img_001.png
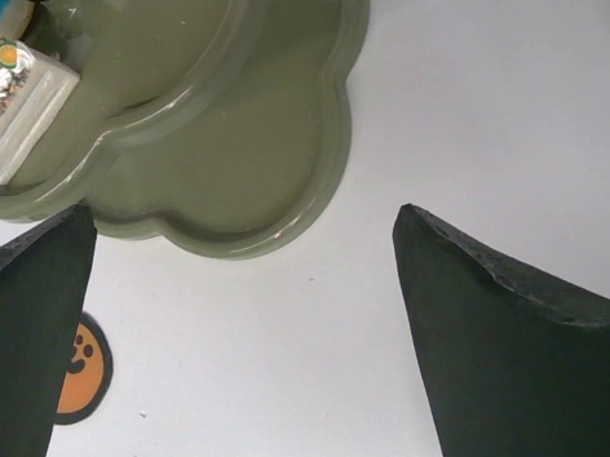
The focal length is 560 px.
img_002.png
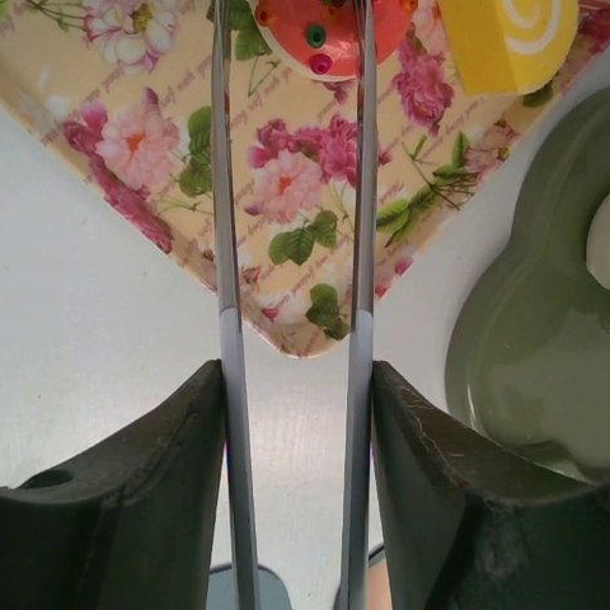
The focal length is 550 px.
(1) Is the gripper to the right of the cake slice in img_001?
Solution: yep
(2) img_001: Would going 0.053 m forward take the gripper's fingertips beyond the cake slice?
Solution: nope
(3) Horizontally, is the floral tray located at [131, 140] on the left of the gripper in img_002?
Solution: yep
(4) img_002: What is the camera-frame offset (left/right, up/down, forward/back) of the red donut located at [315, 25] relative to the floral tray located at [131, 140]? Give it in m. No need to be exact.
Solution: 0.07 m to the right / 0.04 m up / 0.02 m back
